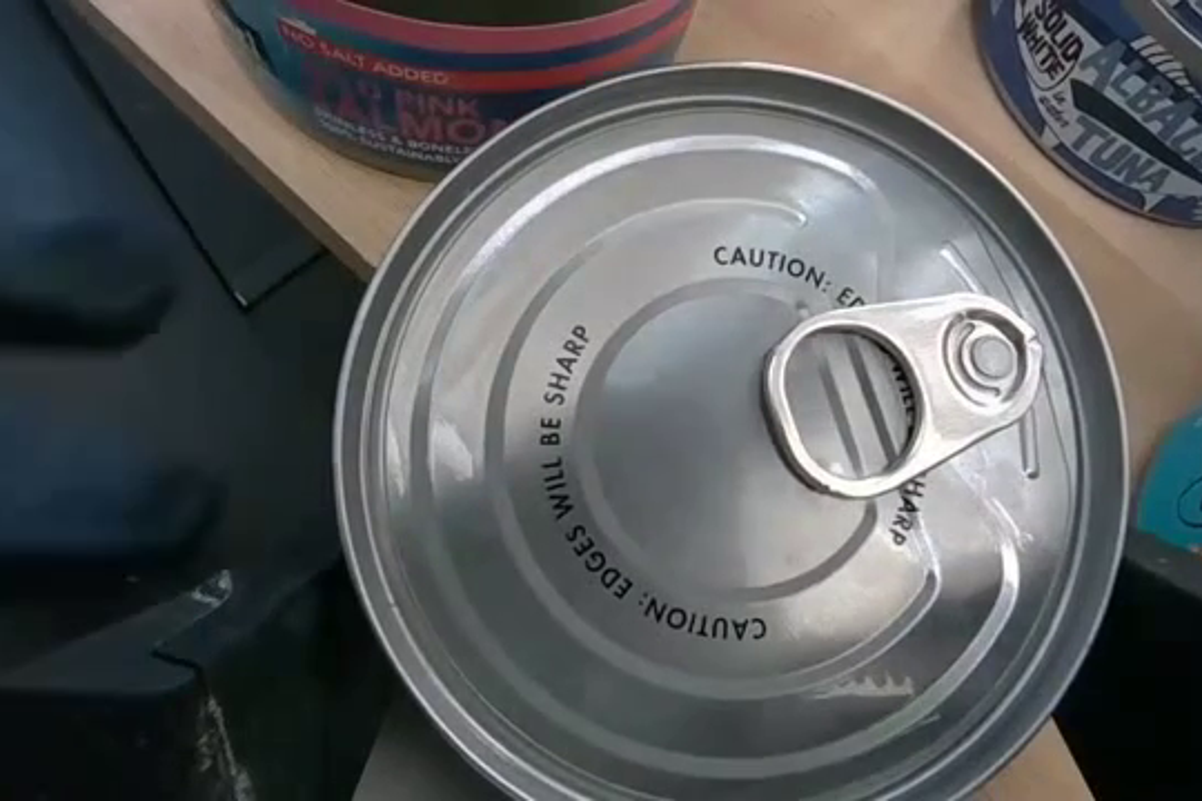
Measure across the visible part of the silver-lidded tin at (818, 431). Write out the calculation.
True span: about 9.4 cm
Opposite edges: (339, 431), (1125, 431)
Span in the image = 1125 - 339 = 786 px
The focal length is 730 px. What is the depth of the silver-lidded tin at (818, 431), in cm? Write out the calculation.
Depth = focal length * true span / span in the image = 730 * 9.4 / 786 = 8.7 cm
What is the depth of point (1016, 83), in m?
0.14
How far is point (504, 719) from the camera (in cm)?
7.8
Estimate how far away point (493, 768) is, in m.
0.08
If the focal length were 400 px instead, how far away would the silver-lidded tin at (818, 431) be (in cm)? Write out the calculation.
Depth = focal length * true span / span in the image = 400 * 9.4 / 786 = 4.8 cm
